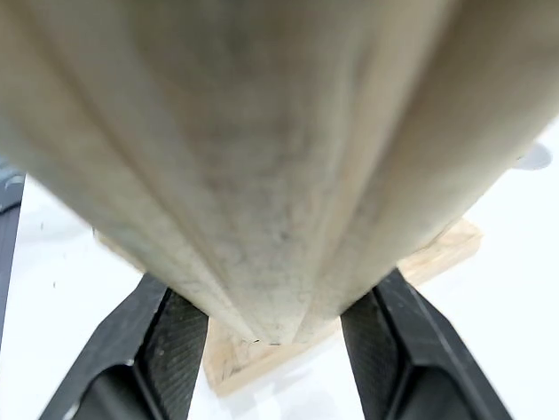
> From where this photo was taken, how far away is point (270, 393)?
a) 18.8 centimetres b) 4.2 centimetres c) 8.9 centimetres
a
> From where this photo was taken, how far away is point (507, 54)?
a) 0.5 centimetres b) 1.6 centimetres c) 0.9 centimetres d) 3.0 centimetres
d
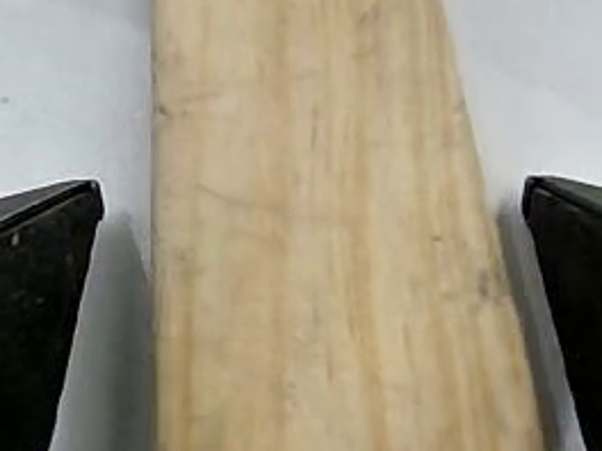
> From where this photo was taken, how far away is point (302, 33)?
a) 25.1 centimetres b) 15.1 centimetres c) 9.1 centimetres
c
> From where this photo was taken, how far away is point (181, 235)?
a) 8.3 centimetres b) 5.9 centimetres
a
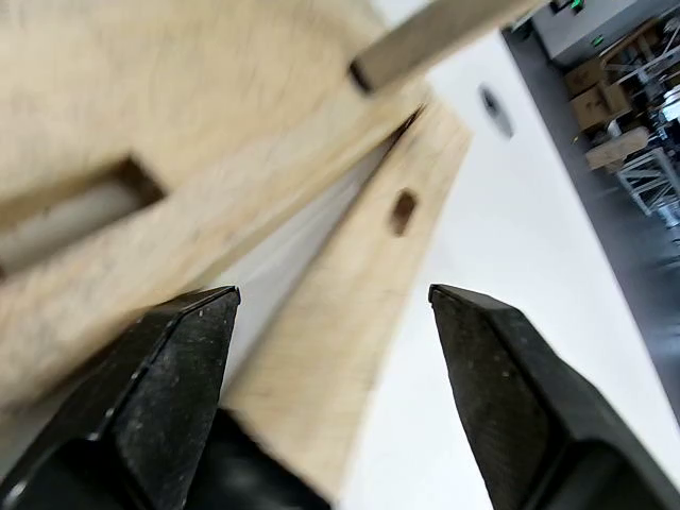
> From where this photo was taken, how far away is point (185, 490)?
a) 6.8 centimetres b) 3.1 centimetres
a
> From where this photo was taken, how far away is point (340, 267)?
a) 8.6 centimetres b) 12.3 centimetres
b
